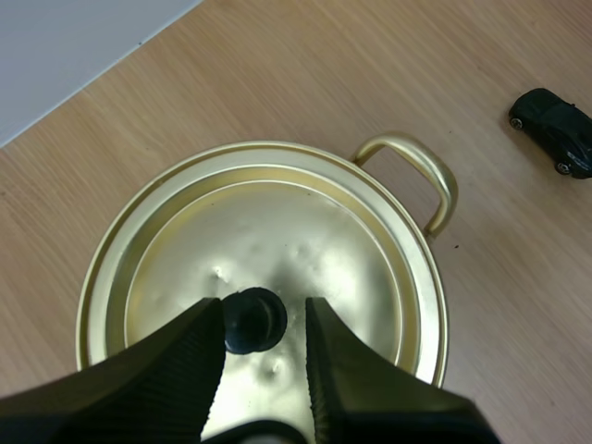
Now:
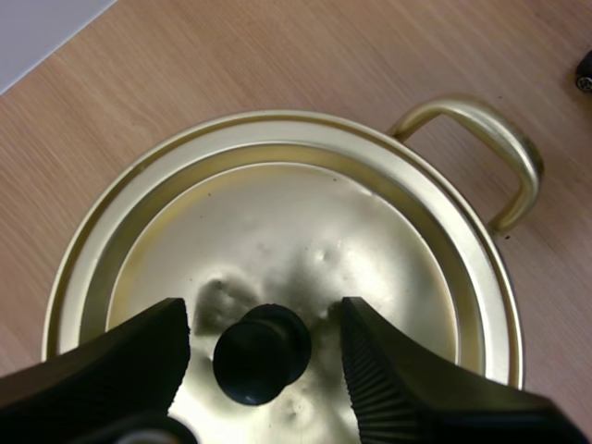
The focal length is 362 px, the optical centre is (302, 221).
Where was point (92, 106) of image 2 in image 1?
[113, 134]
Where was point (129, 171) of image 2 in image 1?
[150, 186]
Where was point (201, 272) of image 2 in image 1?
[204, 263]
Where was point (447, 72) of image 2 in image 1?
[408, 111]
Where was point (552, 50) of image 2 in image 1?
[492, 96]
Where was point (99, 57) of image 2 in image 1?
[120, 93]
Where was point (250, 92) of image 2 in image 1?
[246, 124]
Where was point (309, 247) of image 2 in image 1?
[288, 244]
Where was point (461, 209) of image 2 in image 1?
[403, 218]
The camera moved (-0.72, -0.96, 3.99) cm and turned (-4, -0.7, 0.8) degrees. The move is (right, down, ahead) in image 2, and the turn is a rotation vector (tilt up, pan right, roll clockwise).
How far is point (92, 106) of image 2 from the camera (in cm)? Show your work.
Same point in image 1: (113, 134)
Lens distortion: small
Corrected for the turn = (113, 134) rotated by (4, 0.7, -0.8) degrees = (114, 110)
Disparity in x = 114 - 92 = 22 px
Pixels from centre = 114 - 302 = -188 px
Depth = (focal length · move right - pixels from centre · move ahead) / disparity = (362 · (-0.72) - (-188) · 3.99) / 22 = (-260.64 - (-750.12)) / 22 = 489.48 / 22 = 22.2 cm
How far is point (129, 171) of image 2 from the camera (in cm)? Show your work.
Same point in image 1: (150, 186)
Lens distortion: small
Corrected for the turn = (150, 186) rotated by (4, 0.7, -0.8) degrees = (153, 163)
Disparity in x = 153 - 129 = 24 px
Pixels from centre = 153 - 302 = -149 px
Depth = (focal length · move right - pixels from centre · move ahead) / disparity = (362 · (-0.72) - (-149) · 3.99) / 24 = (-260.64 - (-594.51)) / 24 = 333.87 / 24 = 13.9 cm
